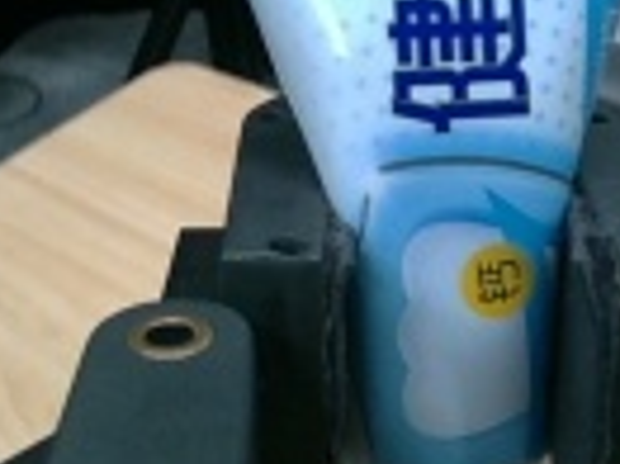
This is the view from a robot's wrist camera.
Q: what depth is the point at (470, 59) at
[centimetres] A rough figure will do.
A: About 8 cm.
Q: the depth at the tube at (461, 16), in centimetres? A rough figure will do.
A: About 8 cm.
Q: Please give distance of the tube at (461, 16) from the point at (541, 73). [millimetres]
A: About 8 mm.
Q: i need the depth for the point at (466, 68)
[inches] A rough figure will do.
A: About 3 in.
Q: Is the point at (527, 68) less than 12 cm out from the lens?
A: Yes.
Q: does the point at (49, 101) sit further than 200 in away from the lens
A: No.
